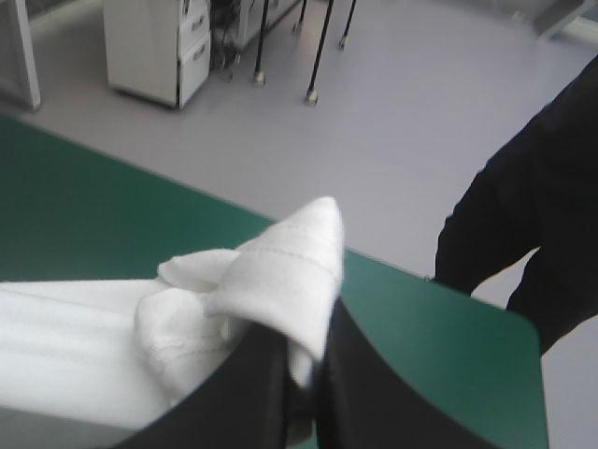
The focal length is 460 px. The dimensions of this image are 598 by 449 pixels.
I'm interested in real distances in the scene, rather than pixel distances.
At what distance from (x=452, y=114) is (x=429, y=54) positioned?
0.84 metres

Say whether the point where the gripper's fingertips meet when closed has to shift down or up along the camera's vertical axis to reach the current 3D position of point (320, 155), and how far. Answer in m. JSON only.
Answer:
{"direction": "up", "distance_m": 0.273}

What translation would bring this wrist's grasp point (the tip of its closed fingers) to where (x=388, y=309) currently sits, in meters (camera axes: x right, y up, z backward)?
(0.131, -0.124, -0.557)

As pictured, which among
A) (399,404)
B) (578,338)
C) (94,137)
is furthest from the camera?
(94,137)

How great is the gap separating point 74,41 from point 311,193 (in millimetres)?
1715

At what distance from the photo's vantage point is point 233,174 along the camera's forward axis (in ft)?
6.94

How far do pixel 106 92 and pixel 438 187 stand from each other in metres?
1.77

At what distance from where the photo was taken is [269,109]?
2.58 m

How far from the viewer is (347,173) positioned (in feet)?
7.49

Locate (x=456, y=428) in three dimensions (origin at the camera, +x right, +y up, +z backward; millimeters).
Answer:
(22, -31, -65)

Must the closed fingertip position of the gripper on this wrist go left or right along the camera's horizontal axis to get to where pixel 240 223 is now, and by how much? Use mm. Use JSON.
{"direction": "left", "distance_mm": 91}

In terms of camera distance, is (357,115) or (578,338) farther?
(357,115)

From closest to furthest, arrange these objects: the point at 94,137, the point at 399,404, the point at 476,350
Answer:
the point at 399,404, the point at 476,350, the point at 94,137

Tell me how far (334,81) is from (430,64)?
900 mm

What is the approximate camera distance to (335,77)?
9.847 ft

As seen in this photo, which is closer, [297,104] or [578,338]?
[578,338]

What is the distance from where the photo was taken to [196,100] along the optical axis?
2.49 meters

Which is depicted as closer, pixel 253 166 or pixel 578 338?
pixel 578 338

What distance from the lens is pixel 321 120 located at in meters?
2.60

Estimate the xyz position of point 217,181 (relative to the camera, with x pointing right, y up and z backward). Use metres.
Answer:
(-0.361, 0.099, -2.065)

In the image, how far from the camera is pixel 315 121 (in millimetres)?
2583

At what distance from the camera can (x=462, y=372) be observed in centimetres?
62.5

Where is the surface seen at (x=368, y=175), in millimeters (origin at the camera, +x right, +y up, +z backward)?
(354, 138, -2310)

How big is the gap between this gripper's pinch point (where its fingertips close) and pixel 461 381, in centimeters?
57.4

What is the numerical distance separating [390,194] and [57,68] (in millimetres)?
1857

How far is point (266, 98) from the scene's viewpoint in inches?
104.62

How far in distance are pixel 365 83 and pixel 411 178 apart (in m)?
0.93
